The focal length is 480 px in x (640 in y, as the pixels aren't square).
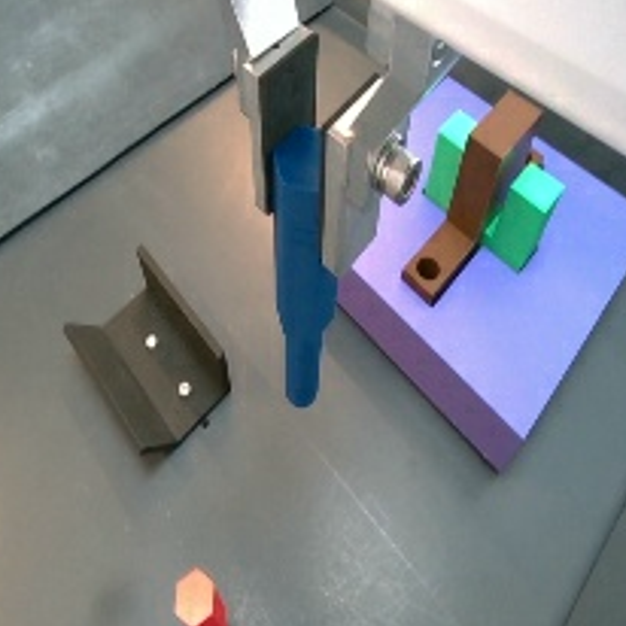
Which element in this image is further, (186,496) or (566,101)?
(186,496)

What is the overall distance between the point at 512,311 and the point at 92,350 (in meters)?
0.351

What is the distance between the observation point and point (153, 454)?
1.270ft

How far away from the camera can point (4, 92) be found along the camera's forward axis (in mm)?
473

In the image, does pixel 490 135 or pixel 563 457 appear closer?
pixel 490 135

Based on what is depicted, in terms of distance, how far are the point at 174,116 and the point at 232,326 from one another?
0.250m

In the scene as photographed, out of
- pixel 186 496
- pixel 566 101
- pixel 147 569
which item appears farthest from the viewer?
pixel 186 496

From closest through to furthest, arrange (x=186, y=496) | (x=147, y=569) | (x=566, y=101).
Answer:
1. (x=566, y=101)
2. (x=147, y=569)
3. (x=186, y=496)

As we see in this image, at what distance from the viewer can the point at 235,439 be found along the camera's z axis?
39.6cm

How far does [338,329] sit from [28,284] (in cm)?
31.2

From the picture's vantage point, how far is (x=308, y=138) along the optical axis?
0.468 feet

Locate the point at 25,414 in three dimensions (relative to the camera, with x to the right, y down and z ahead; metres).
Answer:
(-0.251, 0.067, 0.397)

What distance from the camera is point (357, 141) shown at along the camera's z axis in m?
0.111

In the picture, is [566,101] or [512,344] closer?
[566,101]

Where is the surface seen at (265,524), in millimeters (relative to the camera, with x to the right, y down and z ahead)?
(-37, 123, 366)

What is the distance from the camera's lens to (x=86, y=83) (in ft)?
1.693

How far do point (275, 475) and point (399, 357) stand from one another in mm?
131

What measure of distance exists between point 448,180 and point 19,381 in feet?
1.335

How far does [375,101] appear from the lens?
0.349 ft

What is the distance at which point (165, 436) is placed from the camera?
0.378 metres

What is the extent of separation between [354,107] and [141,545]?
32.8 centimetres

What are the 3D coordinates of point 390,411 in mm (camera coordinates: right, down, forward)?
(66, 64, 412)

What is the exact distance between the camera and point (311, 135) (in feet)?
0.470
